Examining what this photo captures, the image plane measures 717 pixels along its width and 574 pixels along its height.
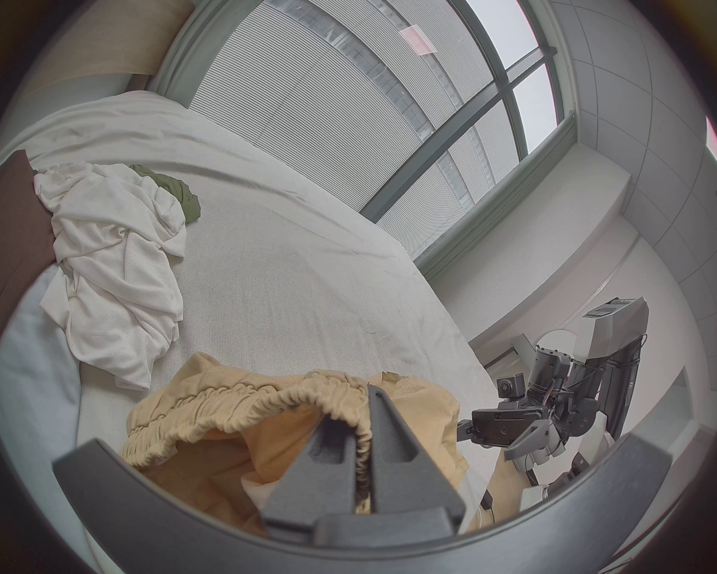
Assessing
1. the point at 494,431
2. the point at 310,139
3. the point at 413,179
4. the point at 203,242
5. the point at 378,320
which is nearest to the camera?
the point at 494,431

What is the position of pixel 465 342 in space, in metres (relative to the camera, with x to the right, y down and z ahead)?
(0.589, 0.301, 0.960)

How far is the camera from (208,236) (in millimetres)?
251

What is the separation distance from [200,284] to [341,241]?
46.3 centimetres

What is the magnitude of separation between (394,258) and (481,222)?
1.242 meters

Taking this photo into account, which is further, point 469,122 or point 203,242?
point 469,122

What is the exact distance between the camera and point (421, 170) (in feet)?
3.927

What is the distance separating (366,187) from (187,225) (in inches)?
50.77

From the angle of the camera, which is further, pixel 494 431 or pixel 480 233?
pixel 480 233

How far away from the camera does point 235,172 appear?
417 mm

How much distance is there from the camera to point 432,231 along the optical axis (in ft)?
5.494

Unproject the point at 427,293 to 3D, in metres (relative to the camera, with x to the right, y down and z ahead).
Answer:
(0.377, 0.034, 1.030)

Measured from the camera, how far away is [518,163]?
4.516ft

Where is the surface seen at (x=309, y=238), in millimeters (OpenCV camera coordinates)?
(-127, -128, 483)

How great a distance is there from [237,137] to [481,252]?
216.4 centimetres

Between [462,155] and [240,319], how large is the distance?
1729mm

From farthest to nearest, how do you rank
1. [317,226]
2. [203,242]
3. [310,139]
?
[310,139] > [317,226] > [203,242]

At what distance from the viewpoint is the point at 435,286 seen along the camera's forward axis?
2.023 m

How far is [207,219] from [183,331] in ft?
0.693

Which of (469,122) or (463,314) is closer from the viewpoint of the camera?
(469,122)

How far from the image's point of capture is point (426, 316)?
744mm

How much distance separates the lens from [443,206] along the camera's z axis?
1.513m

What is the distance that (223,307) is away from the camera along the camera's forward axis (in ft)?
0.683
